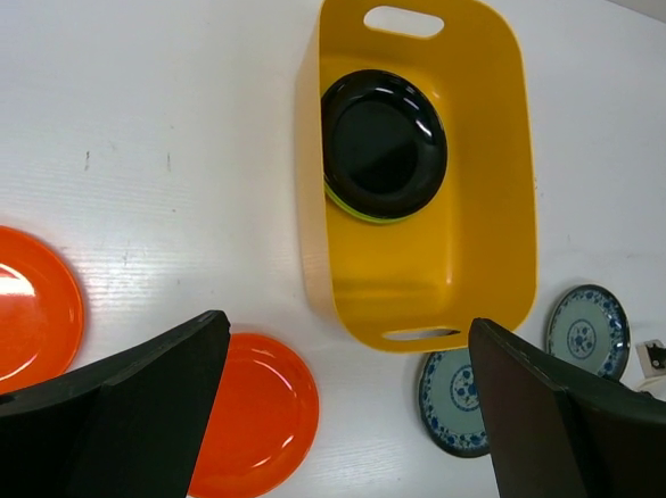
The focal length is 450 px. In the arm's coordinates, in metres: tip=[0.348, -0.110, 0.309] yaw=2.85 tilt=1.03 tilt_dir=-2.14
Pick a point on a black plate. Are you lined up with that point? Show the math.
Black plate: at (383, 135)
Going straight down, the gripper lands at: (227, 316)
Error right in the picture ≈ 0.143 m
Error up in the picture ≈ 0.186 m
Picture right, in the arm's axes = (cos(yaw), sin(yaw)) = (cos(2.85), sin(2.85)) = (-0.958, 0.287)
Picture up, in the arm's axes = (-sin(yaw), cos(yaw)) = (-0.287, -0.958)
Move = error right × picture right + error up × picture up = 0.143 × (-0.958, 0.287) + 0.186 × (-0.287, -0.958) = (-0.190, -0.137) m
New position = tip + move = (0.348, -0.110) + (-0.190, -0.137) = (0.158, -0.247) m
Distance to move = √((-0.190)² + (-0.137)²) = 0.234 m
Lined up (within 0.02 m)? 0.234 ≥ 0.02, so no
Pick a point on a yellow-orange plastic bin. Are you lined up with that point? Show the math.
Yellow-orange plastic bin: at (441, 268)
Going straight down, the gripper lands at: (227, 316)
Error right in the picture ≈ 0.233 m
Error up in the picture ≈ 0.056 m
Picture right, in the arm's axes = (cos(yaw), sin(yaw)) = (cos(2.85), sin(2.85)) = (-0.958, 0.287)
Picture up, in the arm's axes = (-sin(yaw), cos(yaw)) = (-0.287, -0.958)
Move = error right × picture right + error up × picture up = 0.233 × (-0.958, 0.287) + 0.056 × (-0.287, -0.958) = (-0.239, 0.013) m
New position = tip + move = (0.348, -0.110) + (-0.239, 0.013) = (0.109, -0.097) m
Distance to move = √((-0.239)² + 0.013²) = 0.239 m
Lined up (within 0.02 m)? 0.239 ≥ 0.02, so no
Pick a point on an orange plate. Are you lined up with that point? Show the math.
Orange plate: at (264, 417)
Going straight down, the gripper lands at: (227, 316)
Error right in the picture ≈ 0.036 m
Error up in the picture ≈ -0.095 m
Picture right, in the arm's axes = (cos(yaw), sin(yaw)) = (cos(2.85), sin(2.85)) = (-0.958, 0.287)
Picture up, in the arm's axes = (-sin(yaw), cos(yaw)) = (-0.287, -0.958)
Move = error right × picture right + error up × picture up = 0.036 × (-0.958, 0.287) + (-0.095) × (-0.287, -0.958) = (-0.007, 0.101) m
New position = tip + move = (0.348, -0.110) + (-0.007, 0.101) = (0.341, -0.009) m
Distance to move = √((-0.007)² + 0.101²) = 0.101 m
Lined up (within 0.02 m)? 0.101 ≥ 0.02, so no
